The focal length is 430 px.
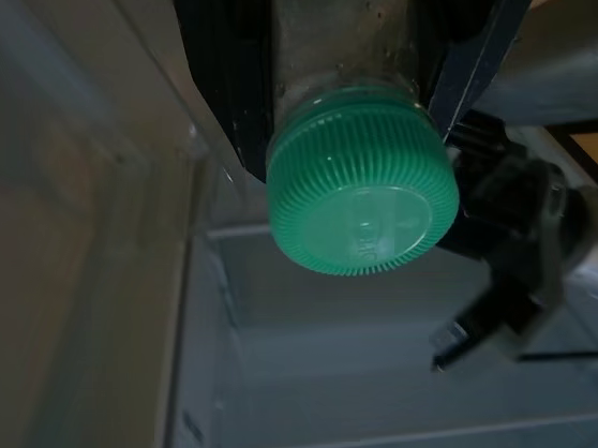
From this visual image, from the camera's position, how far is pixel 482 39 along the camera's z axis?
67mm

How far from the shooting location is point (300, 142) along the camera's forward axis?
0.07 meters

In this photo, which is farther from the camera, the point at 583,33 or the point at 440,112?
the point at 583,33

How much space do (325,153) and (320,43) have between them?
0.91 inches

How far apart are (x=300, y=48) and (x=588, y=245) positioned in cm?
20.6

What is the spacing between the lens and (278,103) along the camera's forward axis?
7.6 centimetres

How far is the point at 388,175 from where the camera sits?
0.06 metres

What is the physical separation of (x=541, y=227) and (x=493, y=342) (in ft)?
0.22

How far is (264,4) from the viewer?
0.07 m

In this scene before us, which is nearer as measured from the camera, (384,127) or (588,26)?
(384,127)

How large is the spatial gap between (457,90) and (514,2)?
1.5 cm

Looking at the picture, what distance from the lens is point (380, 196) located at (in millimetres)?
65

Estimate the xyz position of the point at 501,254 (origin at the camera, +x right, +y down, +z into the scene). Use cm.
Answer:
(9.9, 1.5, 21.0)

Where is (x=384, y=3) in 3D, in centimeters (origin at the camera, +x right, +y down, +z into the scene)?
(1.4, -3.7, 7.2)

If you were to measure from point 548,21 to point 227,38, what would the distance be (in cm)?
28.0

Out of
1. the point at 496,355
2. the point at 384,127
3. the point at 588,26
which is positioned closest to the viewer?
the point at 384,127

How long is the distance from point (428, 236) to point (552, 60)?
0.845ft

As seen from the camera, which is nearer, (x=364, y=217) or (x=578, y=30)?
(x=364, y=217)

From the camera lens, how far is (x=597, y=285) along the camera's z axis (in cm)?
22.4

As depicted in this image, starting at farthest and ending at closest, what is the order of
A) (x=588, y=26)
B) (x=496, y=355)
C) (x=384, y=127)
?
(x=588, y=26)
(x=496, y=355)
(x=384, y=127)

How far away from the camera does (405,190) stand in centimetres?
6.5

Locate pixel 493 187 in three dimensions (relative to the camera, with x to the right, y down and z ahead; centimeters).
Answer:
(9.7, -1.8, 21.3)

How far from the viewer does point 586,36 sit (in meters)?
0.26
